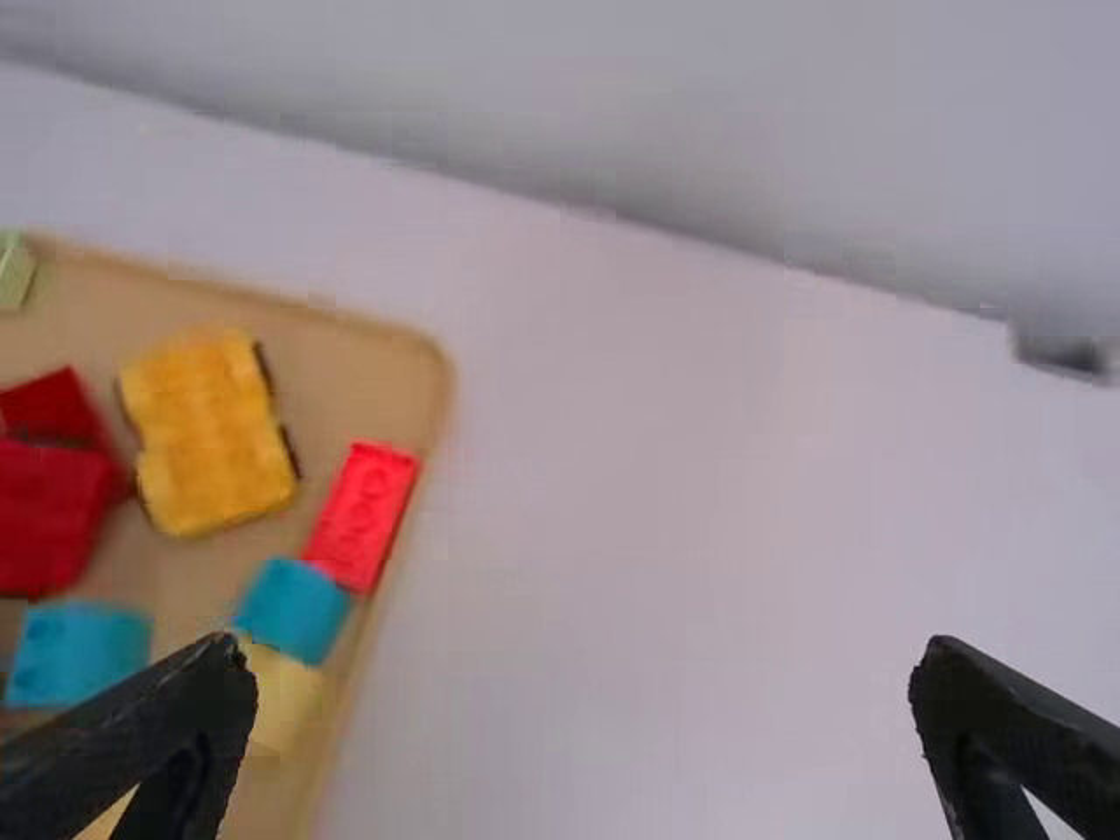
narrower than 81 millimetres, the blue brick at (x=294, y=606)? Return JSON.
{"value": true}
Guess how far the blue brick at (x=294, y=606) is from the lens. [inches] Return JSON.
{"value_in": 10.6}
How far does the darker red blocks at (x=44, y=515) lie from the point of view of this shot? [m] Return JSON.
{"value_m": 0.270}
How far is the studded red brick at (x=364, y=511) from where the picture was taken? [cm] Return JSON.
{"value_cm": 30.9}
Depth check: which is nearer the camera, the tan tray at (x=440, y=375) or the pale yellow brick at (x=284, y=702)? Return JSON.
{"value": "pale yellow brick"}
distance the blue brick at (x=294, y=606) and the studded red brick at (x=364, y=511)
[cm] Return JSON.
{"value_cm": 5.4}
